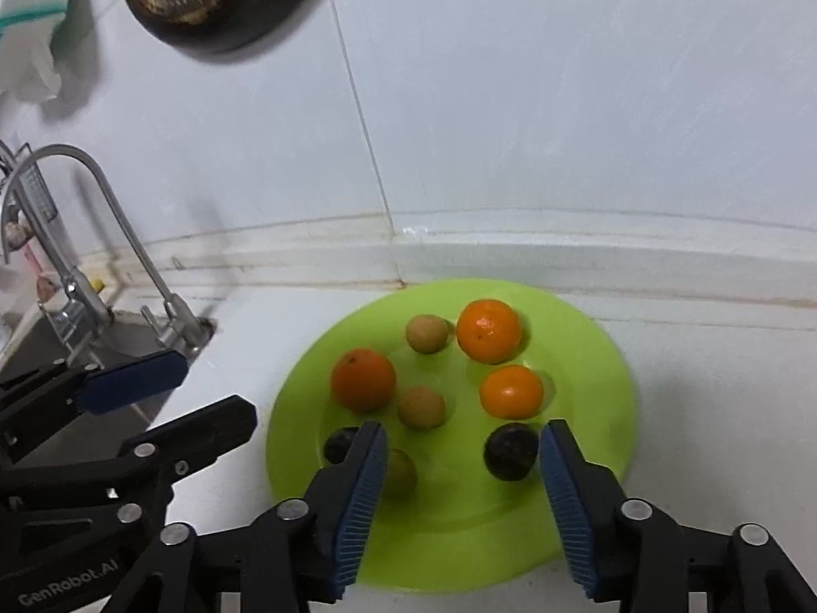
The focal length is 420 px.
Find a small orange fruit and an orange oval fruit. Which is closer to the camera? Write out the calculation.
Small orange fruit: at (489, 327), depth: about 25.1 cm
Orange oval fruit: at (511, 395), depth: about 22.2 cm
Compare the depths: 22.2 < 25.1
Closer: orange oval fruit
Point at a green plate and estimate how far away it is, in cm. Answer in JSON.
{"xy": [466, 528], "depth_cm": 18.8}
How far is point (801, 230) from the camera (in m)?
0.236
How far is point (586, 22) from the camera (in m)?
0.193
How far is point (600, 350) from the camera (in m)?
0.244
